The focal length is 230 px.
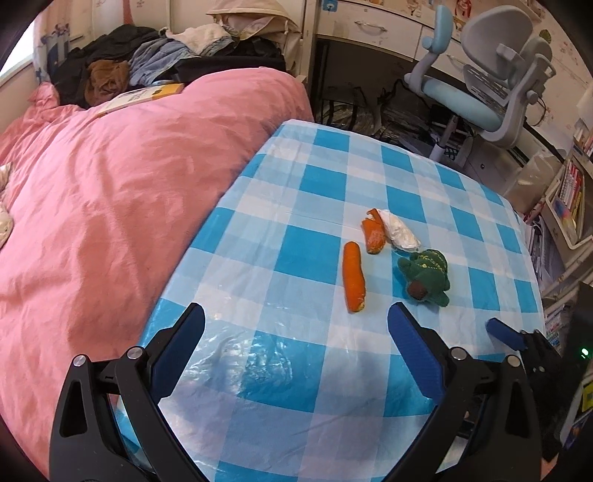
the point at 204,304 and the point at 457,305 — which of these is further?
the point at 457,305

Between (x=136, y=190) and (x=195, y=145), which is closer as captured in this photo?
(x=136, y=190)

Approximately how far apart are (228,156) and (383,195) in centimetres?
20.7

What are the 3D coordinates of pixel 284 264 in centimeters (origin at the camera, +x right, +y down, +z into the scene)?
(-0.9, 2.0, 20.3)

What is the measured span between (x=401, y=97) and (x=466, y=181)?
1.098 metres

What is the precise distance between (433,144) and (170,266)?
4.605ft

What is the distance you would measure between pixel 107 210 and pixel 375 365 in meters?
0.278

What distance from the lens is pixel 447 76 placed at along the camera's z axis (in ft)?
2.008

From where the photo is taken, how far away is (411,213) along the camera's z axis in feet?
0.863

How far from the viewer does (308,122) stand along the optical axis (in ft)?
1.211

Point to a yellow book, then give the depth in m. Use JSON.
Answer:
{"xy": [145, 97], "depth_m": 0.382}

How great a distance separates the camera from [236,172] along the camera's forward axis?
273 mm

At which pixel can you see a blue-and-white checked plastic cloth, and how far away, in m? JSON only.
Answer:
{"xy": [304, 177], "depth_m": 0.277}

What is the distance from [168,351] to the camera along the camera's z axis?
71 millimetres

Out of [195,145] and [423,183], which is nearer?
[195,145]

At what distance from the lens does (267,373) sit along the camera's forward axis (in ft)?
0.475

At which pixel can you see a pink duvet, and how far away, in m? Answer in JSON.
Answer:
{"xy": [111, 207], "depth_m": 0.168}

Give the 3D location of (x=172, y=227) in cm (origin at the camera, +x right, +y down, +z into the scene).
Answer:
(-11.7, -1.3, 19.7)

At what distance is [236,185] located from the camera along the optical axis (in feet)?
0.832

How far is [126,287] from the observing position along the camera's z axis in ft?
0.497
